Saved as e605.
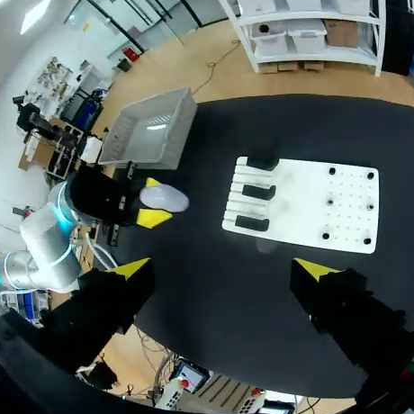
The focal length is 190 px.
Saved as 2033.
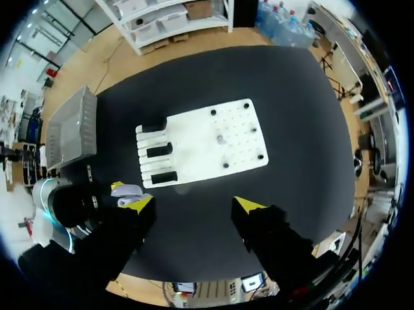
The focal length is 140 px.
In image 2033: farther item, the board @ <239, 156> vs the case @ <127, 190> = board
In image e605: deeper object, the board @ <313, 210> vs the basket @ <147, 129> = basket
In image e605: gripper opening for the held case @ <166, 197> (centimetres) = 2.7
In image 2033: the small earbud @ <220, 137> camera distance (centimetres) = 26.8
